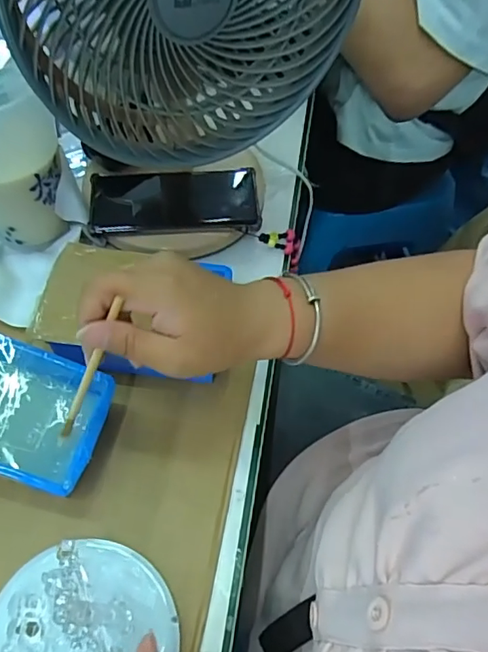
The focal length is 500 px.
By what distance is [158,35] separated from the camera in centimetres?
32.9

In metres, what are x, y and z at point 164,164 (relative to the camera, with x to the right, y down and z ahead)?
(-0.063, -0.121, 0.395)

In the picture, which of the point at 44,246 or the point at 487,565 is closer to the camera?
the point at 487,565

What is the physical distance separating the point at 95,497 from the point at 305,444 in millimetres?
221

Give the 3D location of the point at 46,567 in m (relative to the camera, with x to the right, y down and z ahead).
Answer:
(-0.137, 0.167, 0.323)

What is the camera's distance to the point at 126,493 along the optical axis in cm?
37.5

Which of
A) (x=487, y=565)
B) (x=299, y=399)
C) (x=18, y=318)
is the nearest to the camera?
(x=487, y=565)

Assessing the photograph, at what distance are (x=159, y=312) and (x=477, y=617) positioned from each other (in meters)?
0.201

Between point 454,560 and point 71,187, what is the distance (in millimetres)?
429

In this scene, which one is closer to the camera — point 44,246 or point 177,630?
point 177,630

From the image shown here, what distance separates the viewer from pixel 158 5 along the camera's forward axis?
0.314 meters

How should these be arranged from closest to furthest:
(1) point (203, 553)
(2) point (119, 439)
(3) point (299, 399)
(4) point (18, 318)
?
1. (1) point (203, 553)
2. (2) point (119, 439)
3. (4) point (18, 318)
4. (3) point (299, 399)

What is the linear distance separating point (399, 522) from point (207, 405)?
201 millimetres

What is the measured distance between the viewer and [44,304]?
0.399 m

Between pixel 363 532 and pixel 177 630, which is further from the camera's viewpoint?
pixel 177 630

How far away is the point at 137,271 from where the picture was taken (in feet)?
0.901

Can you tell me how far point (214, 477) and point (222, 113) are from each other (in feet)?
0.896

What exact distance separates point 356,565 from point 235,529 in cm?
12.7

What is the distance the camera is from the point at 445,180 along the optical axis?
931 millimetres

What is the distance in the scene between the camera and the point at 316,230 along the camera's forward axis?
93.4cm

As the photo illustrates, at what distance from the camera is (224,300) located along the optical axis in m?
0.298

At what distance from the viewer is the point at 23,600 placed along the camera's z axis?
310 mm

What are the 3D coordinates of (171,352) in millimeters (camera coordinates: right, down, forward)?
(-42, 16, 281)
